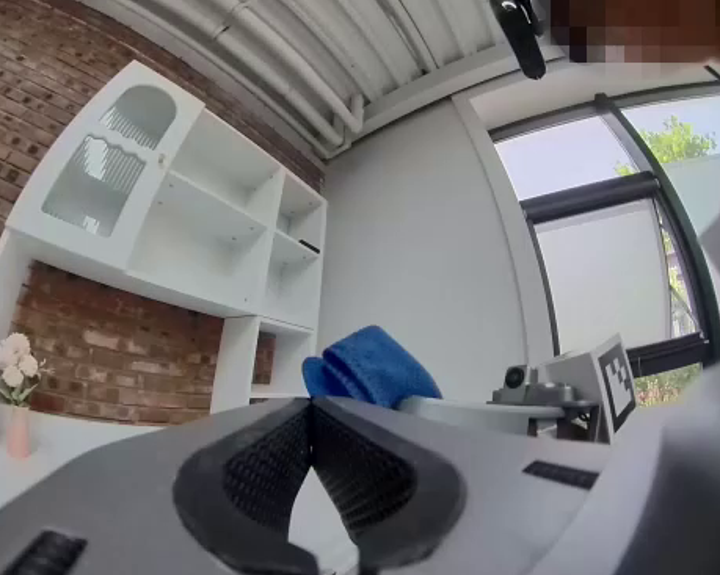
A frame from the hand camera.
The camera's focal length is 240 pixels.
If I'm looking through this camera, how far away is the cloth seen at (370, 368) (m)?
about 0.131 m
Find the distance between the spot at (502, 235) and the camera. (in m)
about 1.014 m
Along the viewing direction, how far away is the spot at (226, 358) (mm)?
about 728 mm
